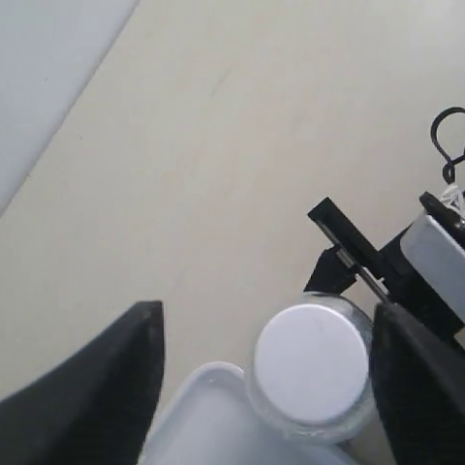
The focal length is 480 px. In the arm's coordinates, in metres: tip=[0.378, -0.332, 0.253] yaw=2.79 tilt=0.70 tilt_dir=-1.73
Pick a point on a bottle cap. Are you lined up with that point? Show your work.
Bottle cap: at (310, 361)
Spot straight below the gripper: (293, 347)
Offset right in the image ≈ 0.006 m
Offset up in the image ≈ -0.005 m
Image right, in the arm's axes = (cos(yaw), sin(yaw)) = (cos(2.79), sin(2.79)) = (-0.939, 0.344)
Image up, in the arm's axes = (-sin(yaw), cos(yaw)) = (-0.344, -0.939)
Move = offset right × image right + offset up × image up = 0.006 × (-0.939, 0.344) + (-0.005) × (-0.344, -0.939) = (-0.004, 0.007) m
Goal = tip + move = (0.378, -0.332) + (-0.004, 0.007) = (0.374, -0.325) m
Distance to move = √((-0.004)² + 0.007²) = 0.008 m
Lined up (within 0.02 m)? 0.008 < 0.02, so yes
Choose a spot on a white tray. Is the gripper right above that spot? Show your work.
White tray: at (202, 421)
Spot straight below the gripper: (293, 347)
Offset right in the image ≈ -0.095 m
Offset up in the image ≈ -0.044 m
Image right, in the arm's axes = (cos(yaw), sin(yaw)) = (cos(2.79), sin(2.79)) = (-0.939, 0.344)
Image up, in the arm's axes = (-sin(yaw), cos(yaw)) = (-0.344, -0.939)
Move = offset right × image right + offset up × image up = -0.095 × (-0.939, 0.344) + (-0.044) × (-0.344, -0.939) = (0.104, 0.009) m
Goal = tip + move = (0.378, -0.332) + (0.104, 0.009) = (0.482, -0.323) m
Distance to move = √(0.104² + 0.009²) = 0.104 m
Lined up (within 0.02 m)? 0.104 ≥ 0.02, so no
